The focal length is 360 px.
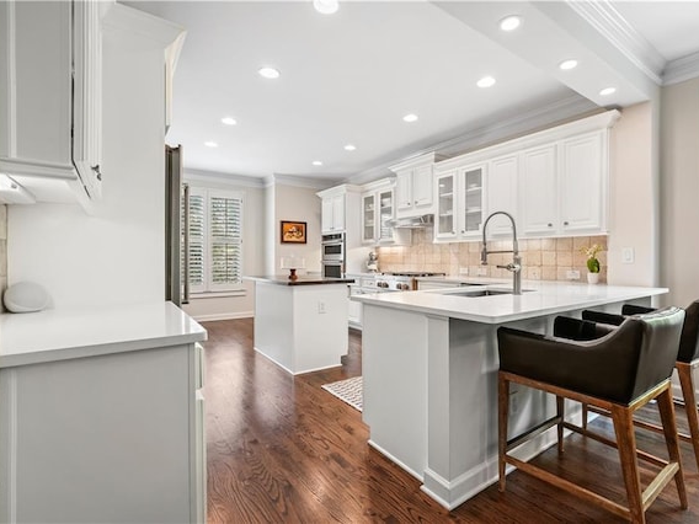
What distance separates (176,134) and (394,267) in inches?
139

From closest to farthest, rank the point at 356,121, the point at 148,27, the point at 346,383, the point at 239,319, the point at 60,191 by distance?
the point at 60,191 < the point at 148,27 < the point at 346,383 < the point at 356,121 < the point at 239,319

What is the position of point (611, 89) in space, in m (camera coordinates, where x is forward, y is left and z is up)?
(2.59, -1.92, 1.27)

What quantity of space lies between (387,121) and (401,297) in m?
2.59

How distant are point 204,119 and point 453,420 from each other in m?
3.78

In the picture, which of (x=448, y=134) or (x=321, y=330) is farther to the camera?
(x=448, y=134)

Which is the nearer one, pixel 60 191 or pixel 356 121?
pixel 60 191

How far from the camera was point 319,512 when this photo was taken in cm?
159

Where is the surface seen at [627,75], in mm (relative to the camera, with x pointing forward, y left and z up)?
(2461, -1937, 1299)

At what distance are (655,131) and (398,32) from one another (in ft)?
7.23

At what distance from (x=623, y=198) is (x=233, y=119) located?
377 cm

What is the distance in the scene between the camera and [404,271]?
5.52 metres

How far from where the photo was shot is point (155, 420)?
110cm

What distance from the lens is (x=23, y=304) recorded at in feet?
5.34

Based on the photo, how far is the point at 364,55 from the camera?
104 inches

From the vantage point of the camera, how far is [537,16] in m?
1.84

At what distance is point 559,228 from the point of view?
3282mm

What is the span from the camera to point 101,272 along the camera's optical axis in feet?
6.16

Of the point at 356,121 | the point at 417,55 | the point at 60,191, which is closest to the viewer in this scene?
the point at 60,191

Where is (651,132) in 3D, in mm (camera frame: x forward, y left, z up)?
(2760, -2370, 1017)

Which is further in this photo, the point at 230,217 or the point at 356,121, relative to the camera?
the point at 230,217

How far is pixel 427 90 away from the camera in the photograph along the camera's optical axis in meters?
3.18

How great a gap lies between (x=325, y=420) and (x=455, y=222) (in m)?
2.76
